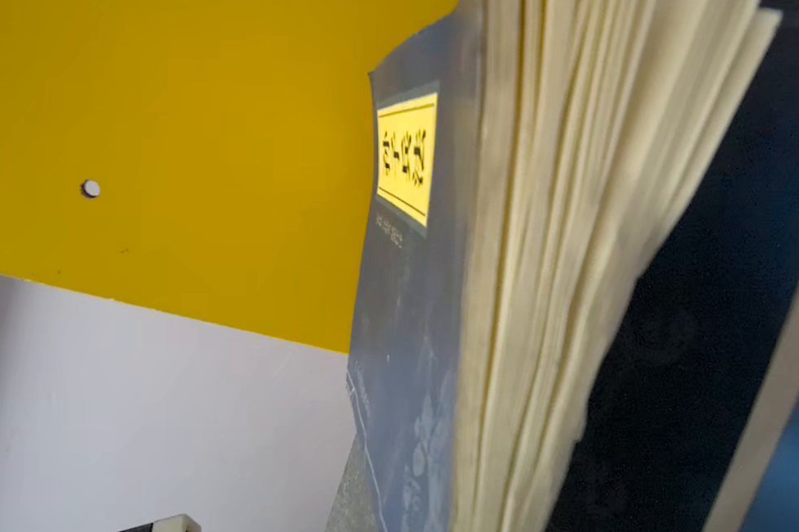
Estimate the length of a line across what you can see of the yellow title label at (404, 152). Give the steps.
Physical size: about 3.6 cm
Endpoints: (401, 210), (407, 100)
Size in pixels = sqrt((407 - 401)^2 + (210 - 100)^2) = 110 px
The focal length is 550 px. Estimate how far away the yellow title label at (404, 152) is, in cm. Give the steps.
Depth = focal length * physical size / size in pixels = 550 * 3.6 / 110 = 18.0 cm
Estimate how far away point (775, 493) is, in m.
0.102
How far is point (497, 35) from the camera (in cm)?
6.9
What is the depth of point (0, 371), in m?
0.509
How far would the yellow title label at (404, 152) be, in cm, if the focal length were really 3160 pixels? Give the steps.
Depth = focal length * physical size / size in pixels = 3160 * 3.6 / 110 = 103.4 cm
